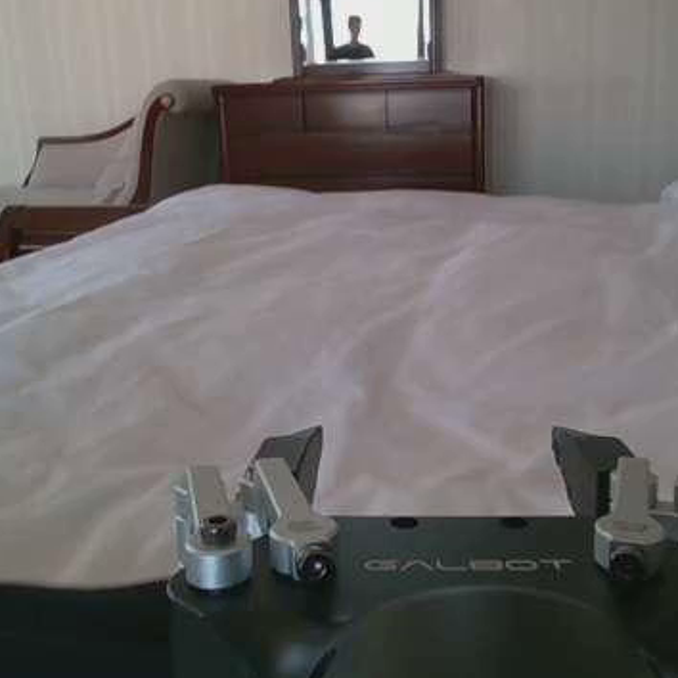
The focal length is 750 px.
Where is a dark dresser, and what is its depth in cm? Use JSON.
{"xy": [309, 131], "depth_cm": 314.4}
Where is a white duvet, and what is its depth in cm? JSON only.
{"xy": [2, 418], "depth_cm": 54.9}
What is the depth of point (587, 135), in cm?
340.5
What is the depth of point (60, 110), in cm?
381.0
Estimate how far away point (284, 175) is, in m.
3.21
